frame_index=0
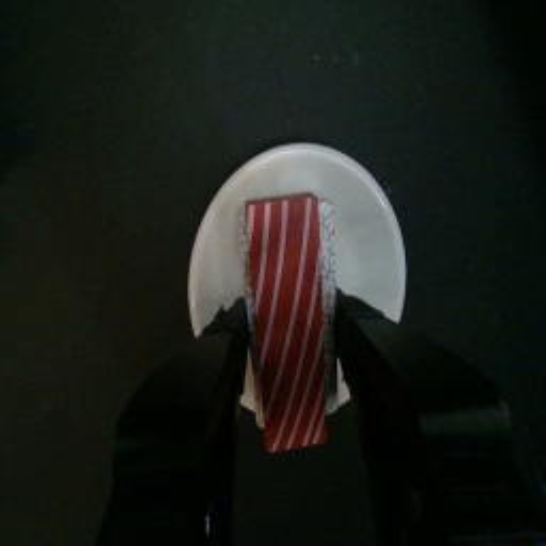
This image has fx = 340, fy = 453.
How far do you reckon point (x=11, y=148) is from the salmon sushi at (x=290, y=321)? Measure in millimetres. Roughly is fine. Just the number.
132
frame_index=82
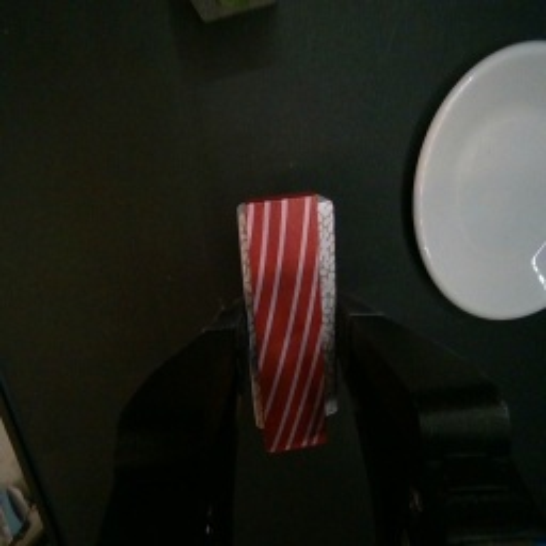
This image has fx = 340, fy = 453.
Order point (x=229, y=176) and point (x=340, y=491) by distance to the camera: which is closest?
point (x=229, y=176)
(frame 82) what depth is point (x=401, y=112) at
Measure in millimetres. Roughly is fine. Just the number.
178
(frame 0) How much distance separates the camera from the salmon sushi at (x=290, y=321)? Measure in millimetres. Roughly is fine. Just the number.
125
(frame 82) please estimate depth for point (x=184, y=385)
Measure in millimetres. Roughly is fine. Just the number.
82
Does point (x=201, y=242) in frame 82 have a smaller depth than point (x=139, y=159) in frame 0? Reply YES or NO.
NO
